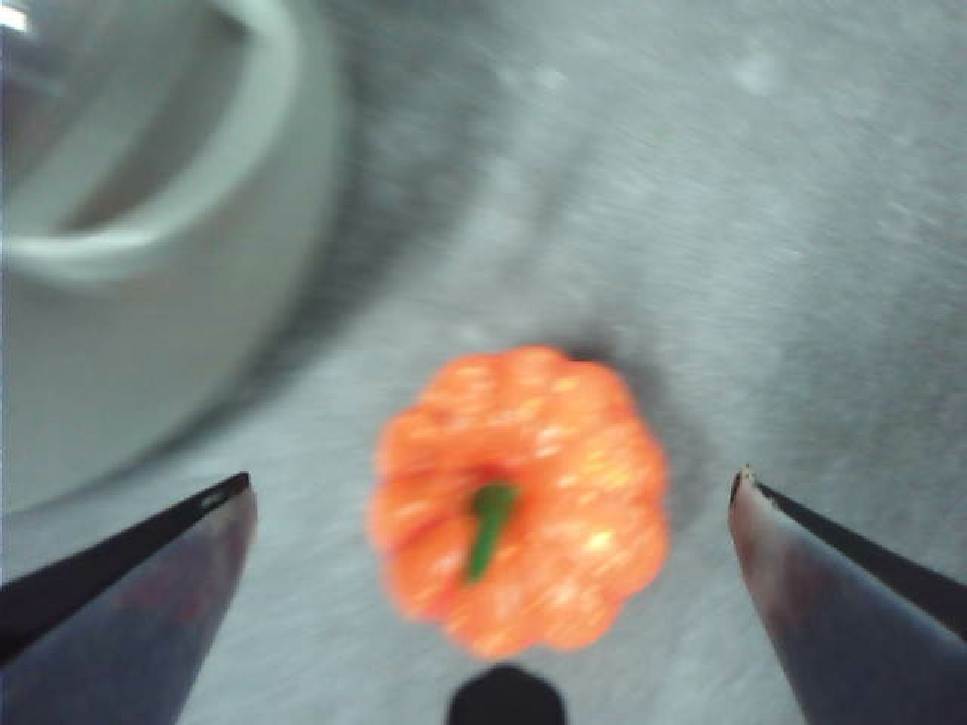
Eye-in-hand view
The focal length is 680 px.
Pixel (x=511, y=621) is 4.8cm above the work surface.
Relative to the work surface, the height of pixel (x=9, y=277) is 11.4cm.
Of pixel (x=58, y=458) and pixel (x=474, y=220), pixel (x=58, y=458) is higher.
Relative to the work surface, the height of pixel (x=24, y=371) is 9.0cm.
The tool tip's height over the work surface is 8.9cm.
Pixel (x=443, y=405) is 4.8cm above the work surface.
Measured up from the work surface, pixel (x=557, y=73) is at 0.0cm.
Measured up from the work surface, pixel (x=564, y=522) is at 5.3cm.
